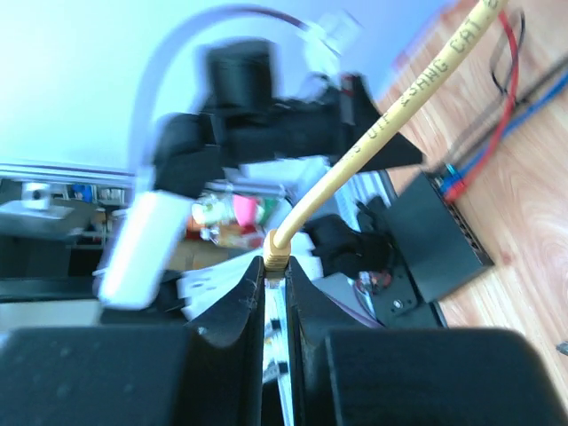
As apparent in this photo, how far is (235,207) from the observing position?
1053 mm

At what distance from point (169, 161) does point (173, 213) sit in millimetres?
62

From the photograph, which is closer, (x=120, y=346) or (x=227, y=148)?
(x=120, y=346)

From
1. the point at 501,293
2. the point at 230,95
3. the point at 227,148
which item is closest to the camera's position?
the point at 230,95

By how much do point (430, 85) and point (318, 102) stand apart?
0.25 meters

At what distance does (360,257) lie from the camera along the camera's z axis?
49.5cm

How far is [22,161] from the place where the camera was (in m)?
0.69

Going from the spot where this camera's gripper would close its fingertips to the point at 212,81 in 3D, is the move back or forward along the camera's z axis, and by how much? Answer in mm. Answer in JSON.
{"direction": "forward", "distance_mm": 148}

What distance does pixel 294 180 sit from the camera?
0.88 m

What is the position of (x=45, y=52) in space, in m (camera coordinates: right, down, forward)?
(-0.357, -0.241, 0.516)

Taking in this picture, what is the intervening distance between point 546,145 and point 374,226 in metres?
0.27

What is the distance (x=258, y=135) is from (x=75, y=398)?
31.7cm

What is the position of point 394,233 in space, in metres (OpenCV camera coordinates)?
(0.173, 0.034, 0.520)

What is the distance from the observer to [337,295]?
0.69 m

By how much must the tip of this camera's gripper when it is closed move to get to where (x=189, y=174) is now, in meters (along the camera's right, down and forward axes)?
(-0.085, -0.055, 0.177)

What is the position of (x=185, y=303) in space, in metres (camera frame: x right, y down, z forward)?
(-0.123, 0.120, 0.450)

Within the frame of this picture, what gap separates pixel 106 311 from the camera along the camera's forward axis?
16.12 inches

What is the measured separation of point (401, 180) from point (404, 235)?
9.4 centimetres

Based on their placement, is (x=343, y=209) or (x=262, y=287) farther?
(x=343, y=209)

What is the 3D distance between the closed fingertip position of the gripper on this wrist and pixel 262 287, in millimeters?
48

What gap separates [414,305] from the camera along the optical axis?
0.49m

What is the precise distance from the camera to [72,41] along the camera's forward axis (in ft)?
1.66

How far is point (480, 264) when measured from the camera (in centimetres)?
39.0

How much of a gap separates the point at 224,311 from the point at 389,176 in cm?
53.1

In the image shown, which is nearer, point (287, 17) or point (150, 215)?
point (150, 215)

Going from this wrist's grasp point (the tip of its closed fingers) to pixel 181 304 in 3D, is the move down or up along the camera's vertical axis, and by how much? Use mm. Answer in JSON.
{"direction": "down", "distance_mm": 102}

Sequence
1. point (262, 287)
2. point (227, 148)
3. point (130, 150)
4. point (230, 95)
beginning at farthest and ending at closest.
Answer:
point (130, 150) → point (227, 148) → point (230, 95) → point (262, 287)
